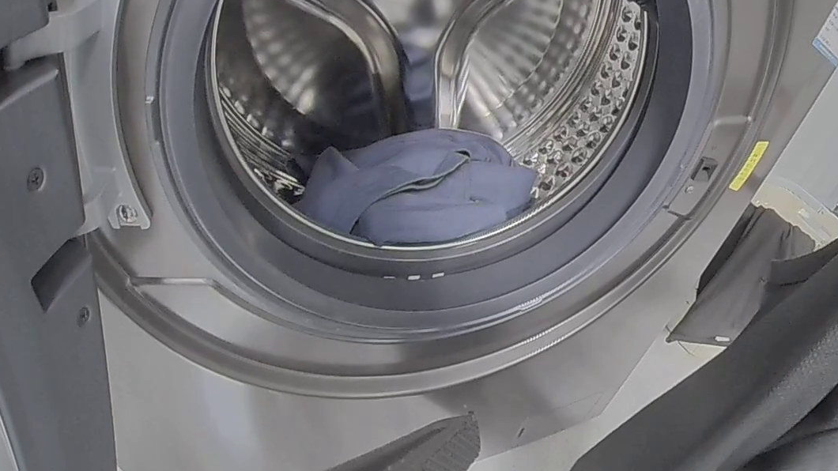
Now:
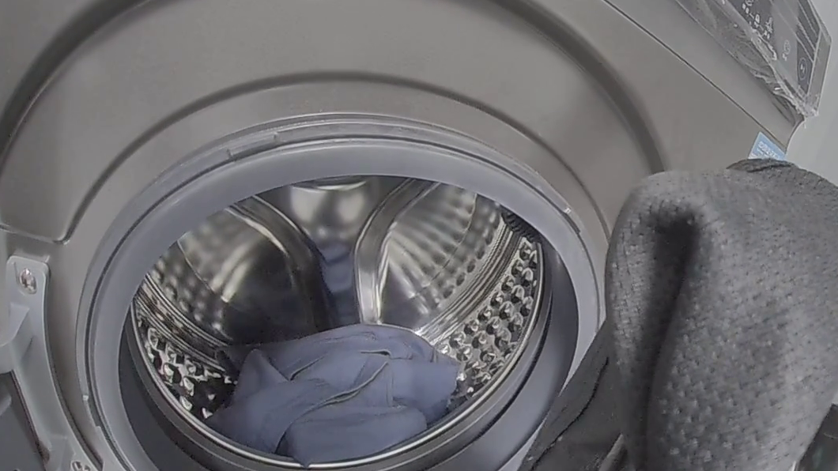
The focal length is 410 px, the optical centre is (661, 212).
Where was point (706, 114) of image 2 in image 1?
out of view
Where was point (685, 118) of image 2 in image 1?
out of view
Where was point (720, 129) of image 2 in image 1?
out of view
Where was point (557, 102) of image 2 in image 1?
out of view
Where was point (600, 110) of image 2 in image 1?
out of view
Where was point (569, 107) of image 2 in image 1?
out of view
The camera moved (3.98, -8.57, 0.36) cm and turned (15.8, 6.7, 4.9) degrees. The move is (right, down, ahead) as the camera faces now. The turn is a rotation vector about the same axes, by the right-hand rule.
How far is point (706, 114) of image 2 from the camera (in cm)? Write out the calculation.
Same point in image 1: out of view, so can't triangulate
Depth by eye: about 27.3 cm
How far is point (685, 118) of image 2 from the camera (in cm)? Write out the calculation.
Same point in image 1: out of view, so can't triangulate
Depth by eye: about 26.1 cm
